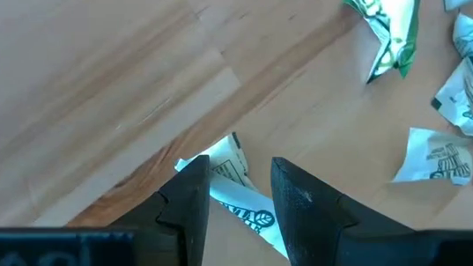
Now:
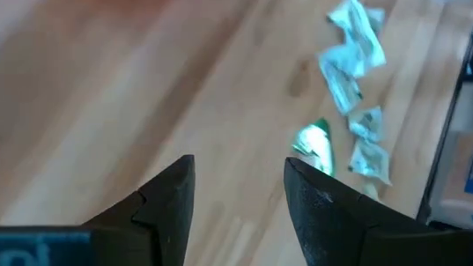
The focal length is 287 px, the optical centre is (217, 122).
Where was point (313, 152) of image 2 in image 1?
[378, 17]
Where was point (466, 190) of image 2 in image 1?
out of view
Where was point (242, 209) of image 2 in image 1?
[224, 44]
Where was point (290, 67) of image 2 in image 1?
out of view
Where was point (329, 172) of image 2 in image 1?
[399, 52]
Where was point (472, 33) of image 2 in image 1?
out of view
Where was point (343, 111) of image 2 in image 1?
[452, 2]
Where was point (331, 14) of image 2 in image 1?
out of view
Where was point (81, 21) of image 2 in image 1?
out of view
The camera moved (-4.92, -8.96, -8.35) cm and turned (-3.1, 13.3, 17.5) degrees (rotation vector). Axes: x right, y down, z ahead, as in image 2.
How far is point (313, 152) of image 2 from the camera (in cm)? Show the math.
Same point in image 1: (378, 17)
Lens distortion: small
Without the rotation = (378, 17) rotated by (3.1, -13.3, -17.5) degrees = (265, -23)
Parallax in y = -23 − 152 = -175 px
Pixels from centre = -23 − 122 = -145 px
Depth = (focal length × move down − pixels from centre × move ahead) ÷ parallax = (287 × (-8.96) − (-145) × (-8.35)) ÷ (-175) = (-2571.52 − 1210.75) ÷ (-175) = -3782.27 ÷ (-175) = 21.6 cm
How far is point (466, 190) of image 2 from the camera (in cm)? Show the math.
Same point in image 1: out of view, so can't triangulate
Estimated depth ≈ 217.3 cm
